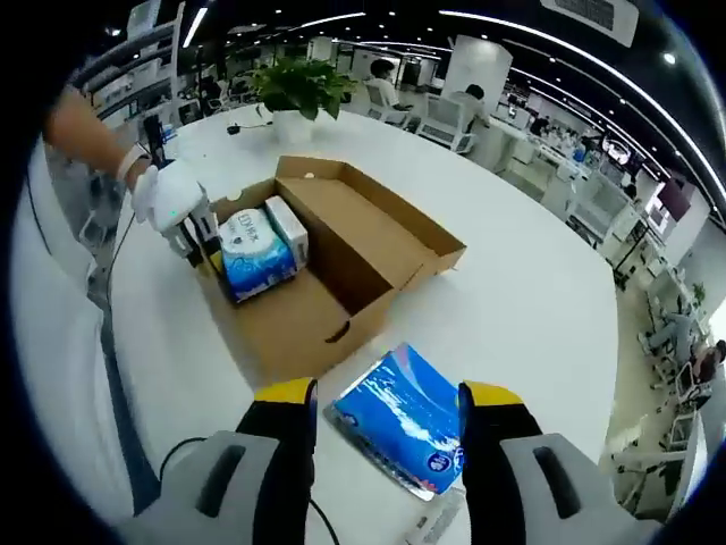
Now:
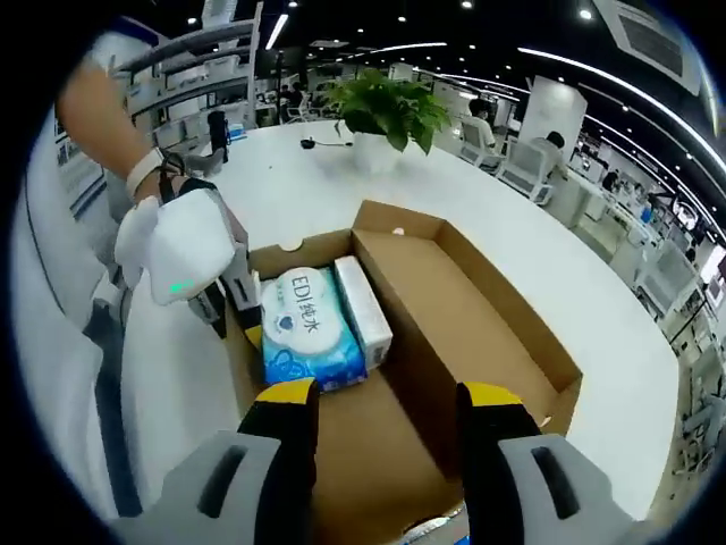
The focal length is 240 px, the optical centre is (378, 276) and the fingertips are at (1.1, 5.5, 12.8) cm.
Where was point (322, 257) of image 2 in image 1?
[257, 200]
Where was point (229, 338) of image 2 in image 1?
[200, 265]
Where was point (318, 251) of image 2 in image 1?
[253, 196]
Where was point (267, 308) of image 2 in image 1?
[223, 236]
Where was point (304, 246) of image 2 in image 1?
[243, 195]
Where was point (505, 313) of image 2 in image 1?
[398, 218]
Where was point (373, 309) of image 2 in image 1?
[294, 222]
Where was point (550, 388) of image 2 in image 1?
[434, 255]
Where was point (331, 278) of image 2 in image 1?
[264, 212]
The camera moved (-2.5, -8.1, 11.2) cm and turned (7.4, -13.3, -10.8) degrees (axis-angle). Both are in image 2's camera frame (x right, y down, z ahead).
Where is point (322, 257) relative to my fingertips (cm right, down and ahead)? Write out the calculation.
Match in image 1: (257, 200)
Lens distortion: too large to triangulate
Depth ≈ 28.6 cm
Right of the camera ≈ -6.8 cm
Down from the camera ≈ -2.4 cm
Offset = (right, down, depth) − fingertips = (-6.8, -2.4, 28.6) − (1.1, 5.5, 12.8) = (-7.9, -7.9, 15.8) cm
Would closing now pinch that exact spot? no
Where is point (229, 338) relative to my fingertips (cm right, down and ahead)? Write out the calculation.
Match in image 1: (200, 265)
Lens distortion: too large to triangulate
Depth ≈ 16.4 cm
Right of the camera ≈ -12.2 cm
Down from the camera ≈ 5.1 cm
Offset = (right, down, depth) − fingertips = (-12.2, 5.1, 16.4) − (1.1, 5.5, 12.8) = (-13.3, -0.4, 3.6) cm
Would closing now pinch that exact spot? no
